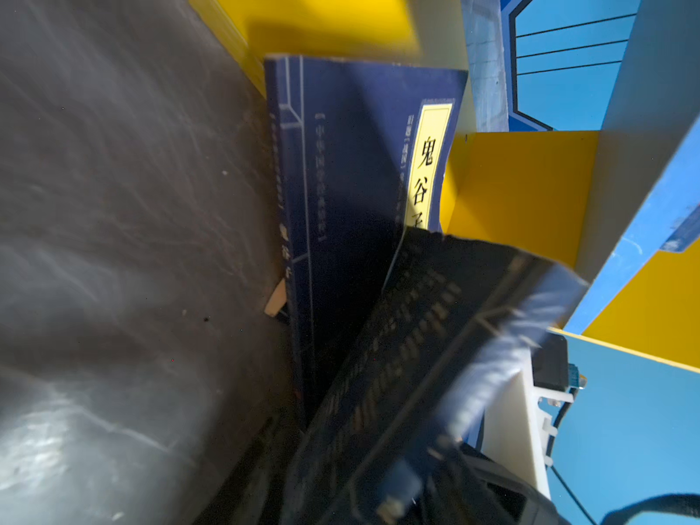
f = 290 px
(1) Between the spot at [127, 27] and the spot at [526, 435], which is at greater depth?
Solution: spot at [526, 435]
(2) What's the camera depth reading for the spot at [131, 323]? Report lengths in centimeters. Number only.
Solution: 9.9
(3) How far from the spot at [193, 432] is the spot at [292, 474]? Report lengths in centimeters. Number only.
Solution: 6.5
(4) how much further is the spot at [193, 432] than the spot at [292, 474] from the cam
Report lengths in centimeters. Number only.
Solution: 4.0
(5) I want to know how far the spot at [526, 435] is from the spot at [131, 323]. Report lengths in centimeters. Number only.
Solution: 19.0
